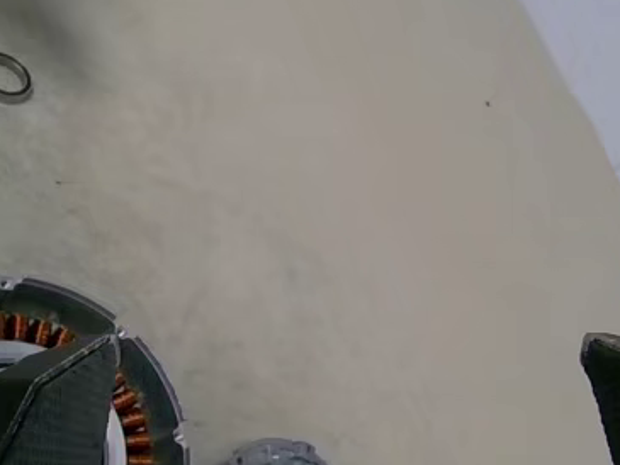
Camera distance of the spot at pixel (65, 268)? A rough figure will do. Write numbers in words.
Answer:
Twenty-one centimetres.
Camera distance of the spot at pixel (22, 235)? A rough figure will do. Write numbers in words.
Answer:
Twenty centimetres.
Camera distance of the spot at pixel (157, 440)? A rough figure will do. Write numbers in words.
Answer:
Eighteen centimetres.
Camera distance of the spot at pixel (90, 102)? A rough figure will do. Write numbers in words.
Answer:
Twenty-five centimetres.
Camera distance of the spot at pixel (204, 116)? A rough figure will do. Write numbers in words.
Answer:
Thirty centimetres.
